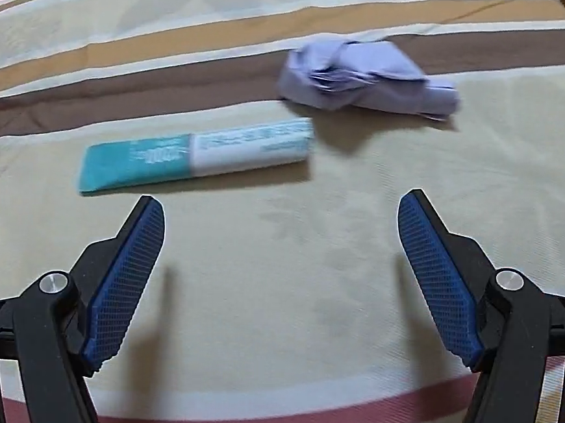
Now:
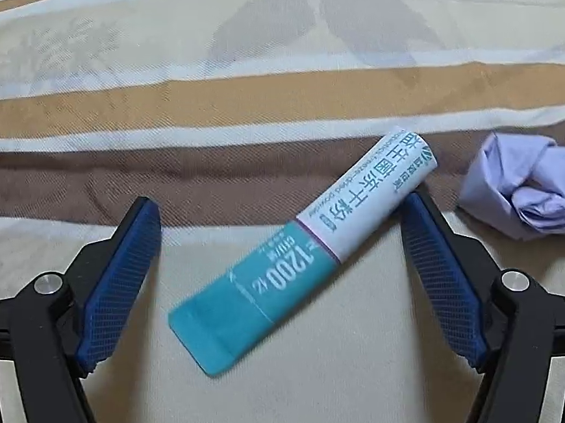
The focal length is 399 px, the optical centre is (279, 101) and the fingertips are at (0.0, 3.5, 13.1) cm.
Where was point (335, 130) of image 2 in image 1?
[195, 58]
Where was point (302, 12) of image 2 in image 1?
out of view
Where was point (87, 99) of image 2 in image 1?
[36, 63]
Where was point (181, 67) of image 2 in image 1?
[98, 35]
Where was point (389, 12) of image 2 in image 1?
out of view
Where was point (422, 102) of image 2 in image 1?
[262, 36]
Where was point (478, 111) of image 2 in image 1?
[305, 36]
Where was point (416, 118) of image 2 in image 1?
[256, 45]
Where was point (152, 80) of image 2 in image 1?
[79, 45]
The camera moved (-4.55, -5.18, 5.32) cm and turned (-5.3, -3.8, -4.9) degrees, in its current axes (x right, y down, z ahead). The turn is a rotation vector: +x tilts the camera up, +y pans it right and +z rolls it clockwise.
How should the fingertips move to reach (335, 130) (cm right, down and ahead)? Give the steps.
In image 1: (195, 58)
Lens distortion: small
Without the rotation = (195, 58) rotated by (5.3, 3.8, 4.9) degrees = (227, 15)
Shift in y = 15 - 130 = -115 px
Pixels from centre = 15 - 101 = -86 px
Depth = (focal length × move down - pixels from centre × move ahead) / shift = (399 × (-5.18) - (-86) × 5.32) / (-115) = (-2066.82 - (-457.52)) / (-115) = -1609.3 / (-115) = 14.0 cm
Right of the camera = (x - centre x) × depth / focal length = (335 - 279) × 14.0 / 399 = 2.0 cm
Down from the camera = (y - centre y) × depth / focal length = (130 - 101) × 14.0 / 399 = 1.0 cm
From the fingertips = (right, down, depth) - fingertips = (2.0, 1.0, 14.0) - (0.0, 3.5, 13.1) = (2.0, -2.5, 0.9) cm
Between the fingers? no
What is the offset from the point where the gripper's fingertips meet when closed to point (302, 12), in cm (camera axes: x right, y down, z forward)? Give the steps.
In image 1: out of view, so can't triangulate
Depth ≈ 17.5 cm
Right of the camera = (x - centre x) × depth / focal length = (302 - 279) × 17.5 / 399 = 1.0 cm
Down from the camera = (y - centre y) × depth / focal length = (12 - 101) × 17.5 / 399 = -3.9 cm
From the fingertips = (right, down, depth) - fingertips = (1.0, -3.9, 17.5) - (0.0, 3.5, 13.1) = (1.0, -7.4, 4.4) cm
Between the fingers? no
